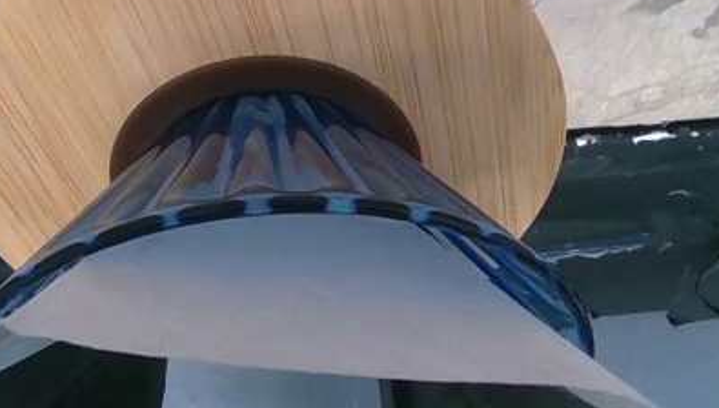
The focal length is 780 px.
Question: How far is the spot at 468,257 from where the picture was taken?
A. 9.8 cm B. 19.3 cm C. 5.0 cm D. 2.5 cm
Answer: A.

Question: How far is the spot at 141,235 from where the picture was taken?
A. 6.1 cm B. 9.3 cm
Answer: B.

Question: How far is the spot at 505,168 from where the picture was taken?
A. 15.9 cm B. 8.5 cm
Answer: A.

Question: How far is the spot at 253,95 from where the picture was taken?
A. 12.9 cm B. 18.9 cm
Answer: A.

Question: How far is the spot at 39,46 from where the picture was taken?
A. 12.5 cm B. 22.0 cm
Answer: A.

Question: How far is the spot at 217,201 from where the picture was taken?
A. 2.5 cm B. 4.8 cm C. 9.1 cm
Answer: C.

